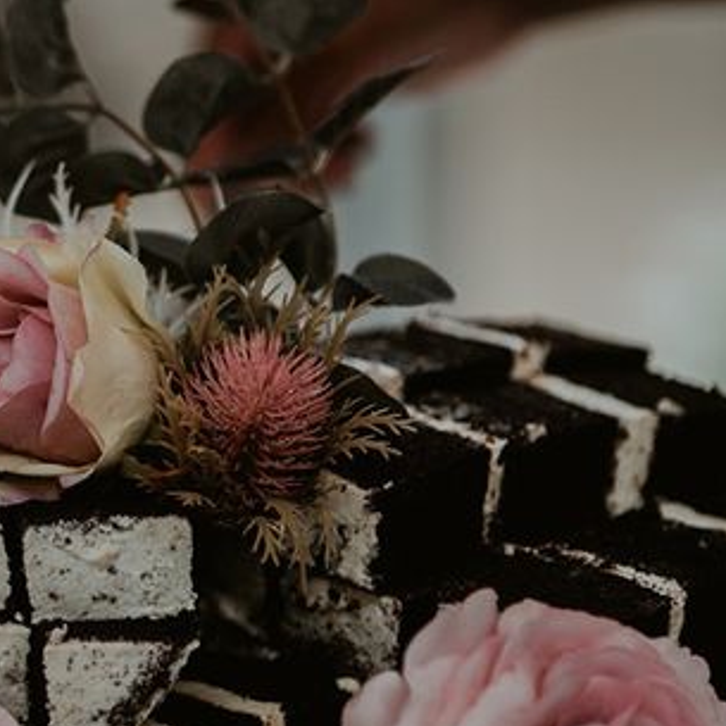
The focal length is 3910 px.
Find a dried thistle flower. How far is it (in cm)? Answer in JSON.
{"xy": [260, 417], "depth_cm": 73.4}
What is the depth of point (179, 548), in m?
0.743
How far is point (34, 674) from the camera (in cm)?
74.6
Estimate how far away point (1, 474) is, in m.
0.754
